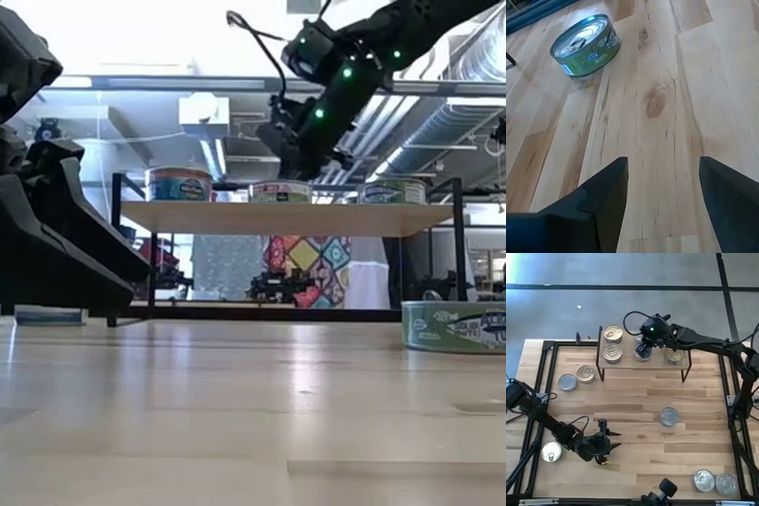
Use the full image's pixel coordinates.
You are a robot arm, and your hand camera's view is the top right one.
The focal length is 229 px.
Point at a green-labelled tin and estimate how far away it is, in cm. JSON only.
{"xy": [586, 45], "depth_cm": 25.4}
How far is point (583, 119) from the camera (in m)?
0.225
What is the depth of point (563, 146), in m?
0.211
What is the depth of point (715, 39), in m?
0.219
